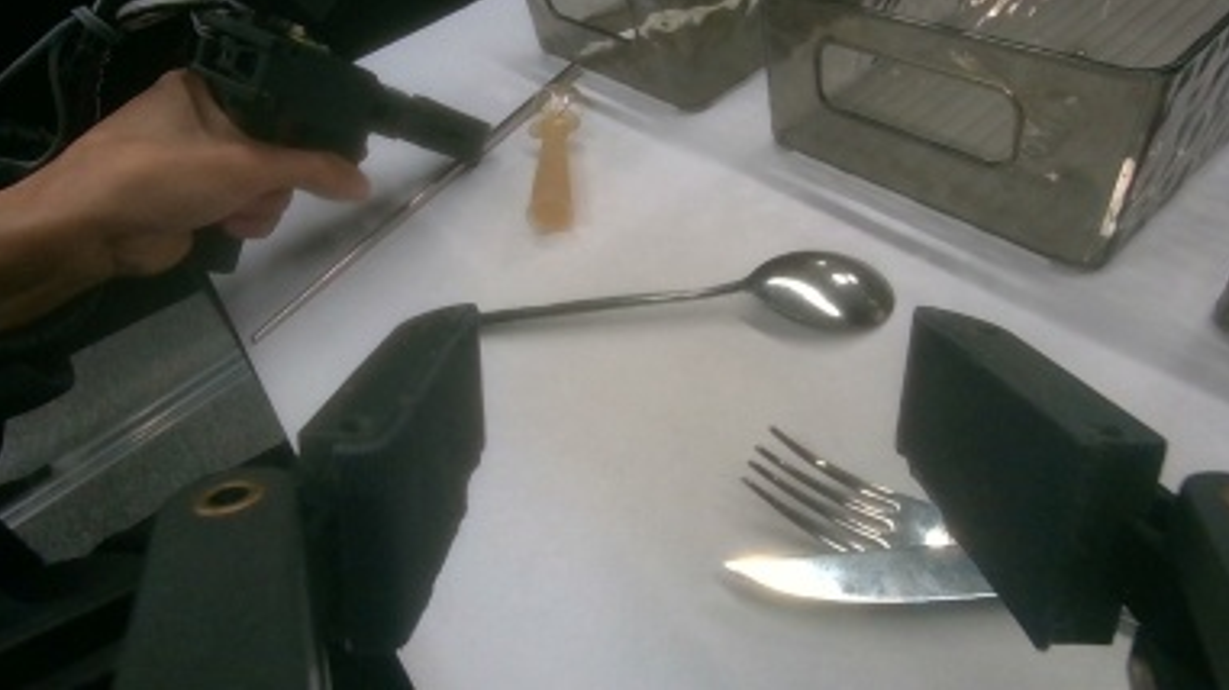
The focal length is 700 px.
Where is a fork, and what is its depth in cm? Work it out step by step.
Position in the image: (853, 514)
Opposite edges: (749, 461), (920, 544)
Apparent size = √((920 − 749)² + (544 − 461)²) = 190 px
Physical size ≈ 5.1 cm
Distance = focal length × physical size ÷ apparent size = 700 × 5.1 ÷ 190 = 18.8 cm
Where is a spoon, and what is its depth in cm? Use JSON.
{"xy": [820, 288], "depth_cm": 25.4}
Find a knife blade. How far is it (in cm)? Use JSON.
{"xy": [901, 575], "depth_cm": 18.0}
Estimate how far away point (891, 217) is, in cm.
28.1
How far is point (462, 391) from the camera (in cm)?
9.0
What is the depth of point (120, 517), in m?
1.077
